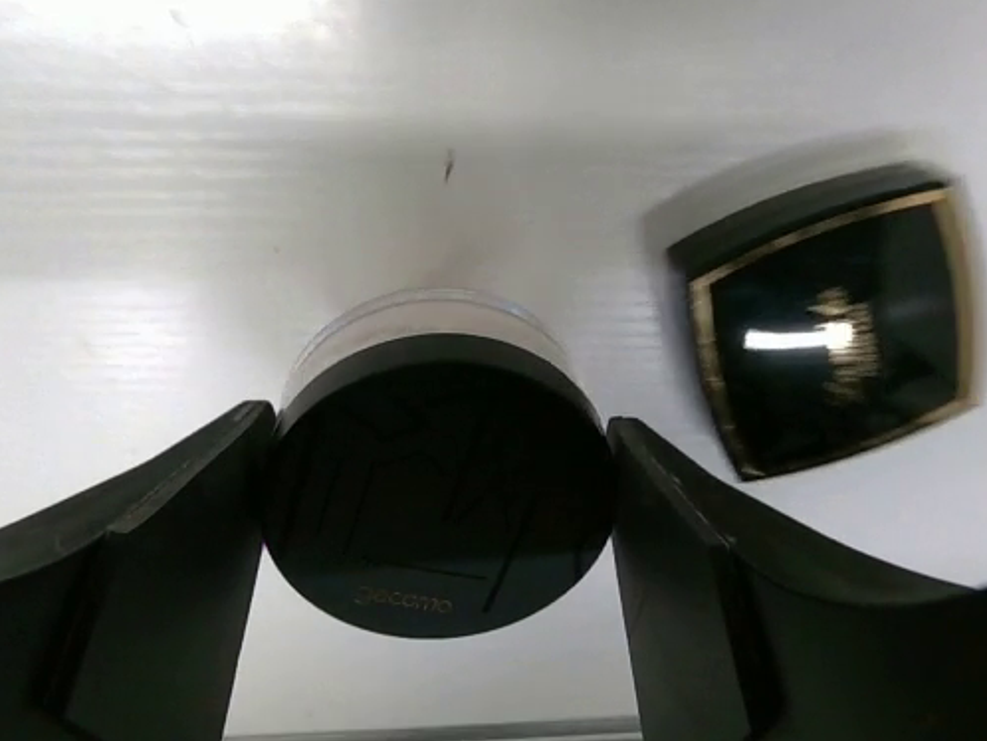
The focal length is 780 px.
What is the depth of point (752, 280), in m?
0.17
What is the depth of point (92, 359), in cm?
19.4
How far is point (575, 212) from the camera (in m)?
0.18
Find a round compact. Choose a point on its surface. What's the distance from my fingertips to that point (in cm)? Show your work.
Where the fingertips would meet: pixel (439, 427), depth: about 14.9 cm
Round compact: pixel (442, 500), depth: about 12.9 cm
Forward = object depth - fingertip depth = 12.9 - 14.9 = -2.0 cm
Right of the fingertips: about 0.1 cm
Down from the fingertips: about 1.0 cm
Total distance = sqrt(forward^2 + right^2 + down^2) = sqrt((-2.0)^2 + 0.1^2 + 1.0^2) = 2.2 cm
